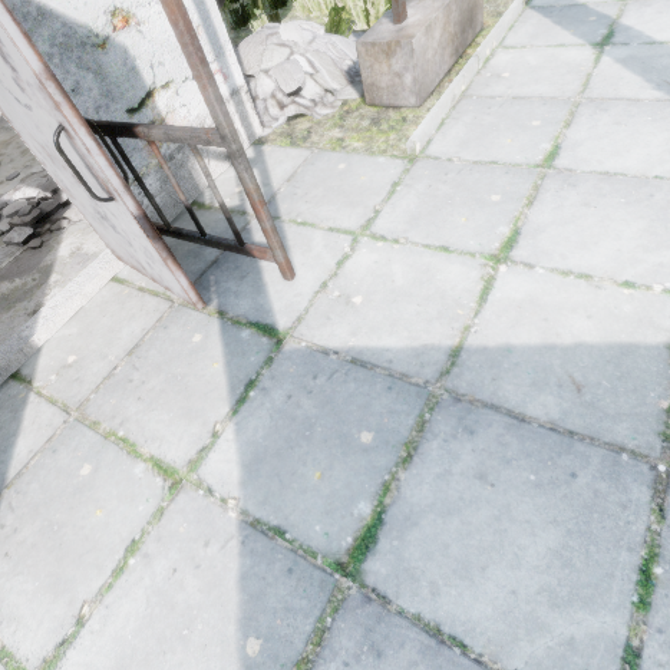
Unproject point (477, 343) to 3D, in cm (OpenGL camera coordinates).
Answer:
(78, -5, -253)

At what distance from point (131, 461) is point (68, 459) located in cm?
43

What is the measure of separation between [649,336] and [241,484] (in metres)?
2.18

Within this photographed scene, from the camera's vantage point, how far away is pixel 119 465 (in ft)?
8.45

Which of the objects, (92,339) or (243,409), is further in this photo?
(92,339)

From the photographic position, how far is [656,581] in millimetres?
1712

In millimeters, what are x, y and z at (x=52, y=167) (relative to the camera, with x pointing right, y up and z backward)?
(-1817, 1080, -2921)

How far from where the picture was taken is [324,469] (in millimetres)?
2280

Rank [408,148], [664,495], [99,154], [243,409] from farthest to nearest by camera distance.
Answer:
[408,148] > [243,409] > [99,154] > [664,495]

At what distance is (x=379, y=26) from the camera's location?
13.7 feet

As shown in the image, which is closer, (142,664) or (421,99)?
(142,664)

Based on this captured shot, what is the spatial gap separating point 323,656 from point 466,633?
558 millimetres

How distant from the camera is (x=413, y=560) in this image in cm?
194

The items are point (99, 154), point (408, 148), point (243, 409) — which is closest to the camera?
point (99, 154)

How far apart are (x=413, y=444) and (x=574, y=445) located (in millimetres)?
714

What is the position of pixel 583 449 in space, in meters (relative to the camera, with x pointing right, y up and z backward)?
(1.10, -0.51, -2.06)

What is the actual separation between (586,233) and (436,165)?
4.31 ft

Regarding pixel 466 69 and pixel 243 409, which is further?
pixel 466 69

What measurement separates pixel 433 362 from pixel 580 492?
909mm

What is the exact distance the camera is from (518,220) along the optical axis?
305 cm

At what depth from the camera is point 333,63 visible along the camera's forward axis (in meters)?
4.99

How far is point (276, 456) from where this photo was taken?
239 cm

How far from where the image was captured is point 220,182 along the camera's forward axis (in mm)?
4282
